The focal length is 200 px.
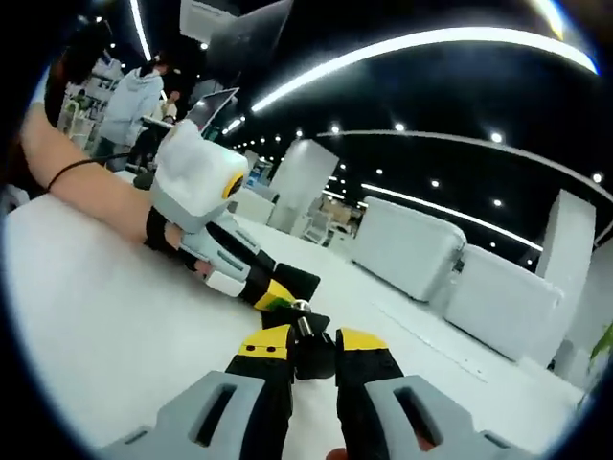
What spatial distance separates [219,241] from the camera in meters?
0.18

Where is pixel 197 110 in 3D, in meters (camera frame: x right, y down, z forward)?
(-0.505, -0.514, 0.645)

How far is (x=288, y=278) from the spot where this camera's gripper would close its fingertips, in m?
0.08

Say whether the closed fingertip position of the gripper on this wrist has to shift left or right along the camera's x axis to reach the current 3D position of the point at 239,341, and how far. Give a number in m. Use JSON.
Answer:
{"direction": "left", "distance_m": 0.069}

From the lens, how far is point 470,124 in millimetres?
1909

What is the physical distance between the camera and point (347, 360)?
0.07 metres

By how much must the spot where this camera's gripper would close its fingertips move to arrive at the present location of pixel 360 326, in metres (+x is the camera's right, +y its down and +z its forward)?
(0.051, 0.078, 0.127)

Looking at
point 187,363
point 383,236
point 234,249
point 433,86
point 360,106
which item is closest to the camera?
point 187,363

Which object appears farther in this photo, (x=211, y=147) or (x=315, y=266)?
(x=315, y=266)

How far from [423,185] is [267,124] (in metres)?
4.20

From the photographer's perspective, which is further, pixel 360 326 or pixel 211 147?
pixel 360 326

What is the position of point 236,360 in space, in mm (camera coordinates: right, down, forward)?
(-34, 56, 69)

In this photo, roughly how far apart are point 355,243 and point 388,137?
11.999ft

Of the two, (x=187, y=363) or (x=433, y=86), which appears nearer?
(x=187, y=363)

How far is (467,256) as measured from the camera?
1.604 feet

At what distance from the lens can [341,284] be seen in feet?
1.39

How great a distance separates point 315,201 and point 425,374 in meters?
4.00

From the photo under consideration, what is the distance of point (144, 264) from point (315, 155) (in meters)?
4.65

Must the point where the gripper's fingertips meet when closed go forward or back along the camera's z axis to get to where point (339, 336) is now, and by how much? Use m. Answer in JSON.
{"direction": "back", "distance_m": 0.027}

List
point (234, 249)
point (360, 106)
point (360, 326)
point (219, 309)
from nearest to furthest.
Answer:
point (219, 309), point (234, 249), point (360, 326), point (360, 106)

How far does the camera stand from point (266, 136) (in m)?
4.86

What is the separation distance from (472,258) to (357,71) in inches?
115.76

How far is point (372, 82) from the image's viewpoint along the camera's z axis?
2.31 meters

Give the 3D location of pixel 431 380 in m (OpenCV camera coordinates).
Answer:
(0.137, 0.178, 0.160)

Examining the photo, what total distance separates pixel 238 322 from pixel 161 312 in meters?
0.07

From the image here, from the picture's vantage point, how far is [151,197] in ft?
0.41

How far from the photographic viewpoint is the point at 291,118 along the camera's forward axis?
14.163 feet
